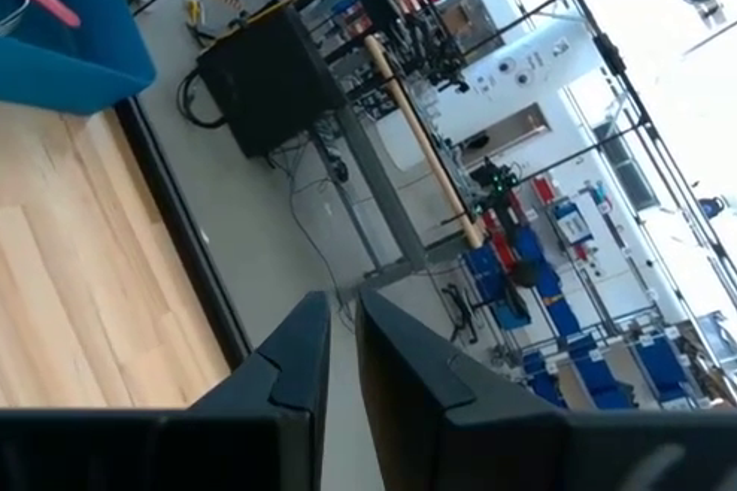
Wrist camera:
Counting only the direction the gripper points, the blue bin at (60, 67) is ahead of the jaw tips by 9.9 in.
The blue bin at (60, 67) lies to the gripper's left.
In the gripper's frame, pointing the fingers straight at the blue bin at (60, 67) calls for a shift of 7.0 in to the left and 1.6 in up.
